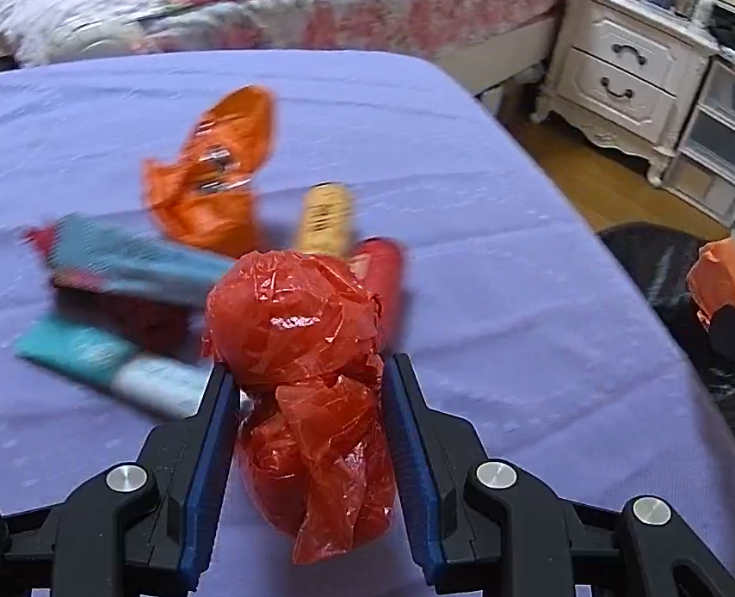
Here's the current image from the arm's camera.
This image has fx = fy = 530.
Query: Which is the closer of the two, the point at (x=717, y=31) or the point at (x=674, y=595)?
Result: The point at (x=674, y=595), it seems.
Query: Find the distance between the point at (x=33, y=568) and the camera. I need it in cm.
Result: I'd estimate 6.0 cm.
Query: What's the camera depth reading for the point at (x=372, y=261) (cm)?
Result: I'd estimate 20.8 cm.
